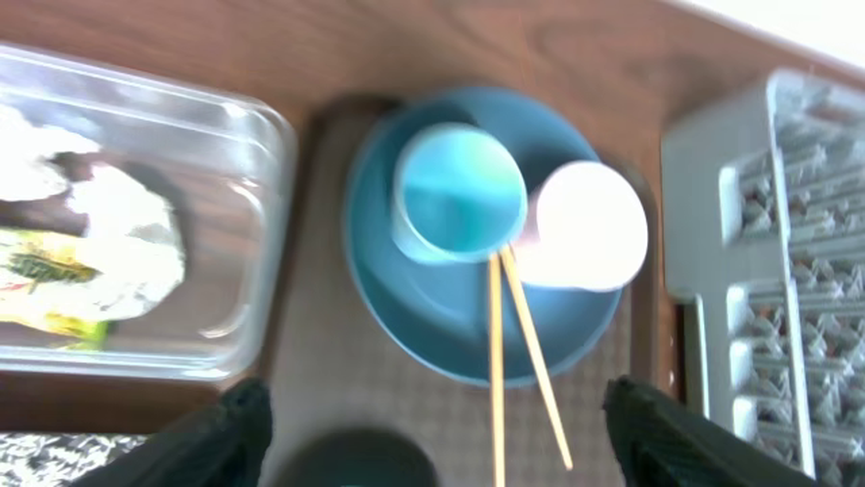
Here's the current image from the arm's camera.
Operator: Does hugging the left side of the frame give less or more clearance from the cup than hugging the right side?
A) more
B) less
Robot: A) more
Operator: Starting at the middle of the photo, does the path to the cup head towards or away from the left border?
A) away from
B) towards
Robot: A) away from
